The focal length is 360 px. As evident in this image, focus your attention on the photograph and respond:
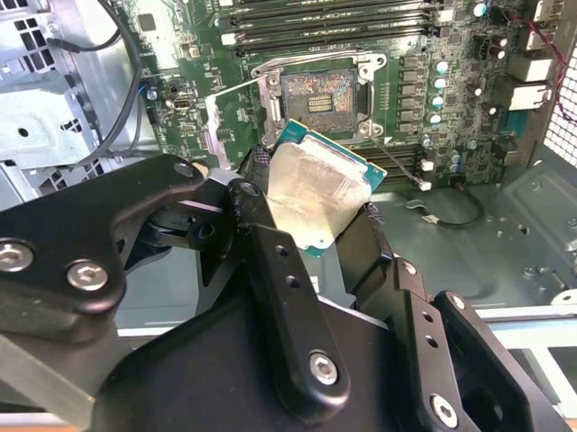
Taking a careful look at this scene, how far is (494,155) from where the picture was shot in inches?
12.23

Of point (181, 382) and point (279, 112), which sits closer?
point (181, 382)

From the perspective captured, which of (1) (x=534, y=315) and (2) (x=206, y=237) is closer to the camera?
(2) (x=206, y=237)

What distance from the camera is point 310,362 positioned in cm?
6.2

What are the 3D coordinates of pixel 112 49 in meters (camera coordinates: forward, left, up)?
(0.279, 0.137, 0.130)

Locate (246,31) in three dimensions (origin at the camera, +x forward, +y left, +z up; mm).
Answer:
(255, 29, 132)

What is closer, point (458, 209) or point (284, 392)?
point (284, 392)

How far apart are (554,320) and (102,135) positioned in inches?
14.59

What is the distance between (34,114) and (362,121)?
22.9 centimetres

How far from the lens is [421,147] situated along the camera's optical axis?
30.7cm

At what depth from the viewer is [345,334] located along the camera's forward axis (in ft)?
0.265

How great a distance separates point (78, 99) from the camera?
0.985 ft

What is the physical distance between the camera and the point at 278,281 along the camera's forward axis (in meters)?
0.076

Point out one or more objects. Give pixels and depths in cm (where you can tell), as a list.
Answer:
- thin wire lever (405,169)
- cpu cover (214,123): 24.7 cm

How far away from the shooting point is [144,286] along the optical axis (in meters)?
0.265

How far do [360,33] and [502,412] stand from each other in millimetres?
249

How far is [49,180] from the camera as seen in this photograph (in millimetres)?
263

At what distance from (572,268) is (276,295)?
0.723 ft
